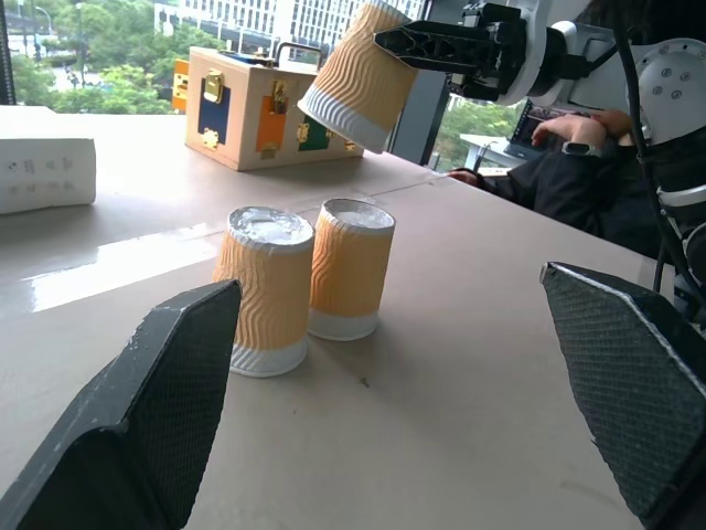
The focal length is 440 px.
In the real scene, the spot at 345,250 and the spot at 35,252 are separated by 23.1 centimetres, point to point.
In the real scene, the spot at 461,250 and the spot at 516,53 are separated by 26.4 centimetres, point to point.
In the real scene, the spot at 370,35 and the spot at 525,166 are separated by 93.8 centimetres, point to point.
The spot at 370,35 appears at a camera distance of 29.5 centimetres.
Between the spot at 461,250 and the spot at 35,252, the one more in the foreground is the spot at 35,252.
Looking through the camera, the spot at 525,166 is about 112.1 centimetres away.
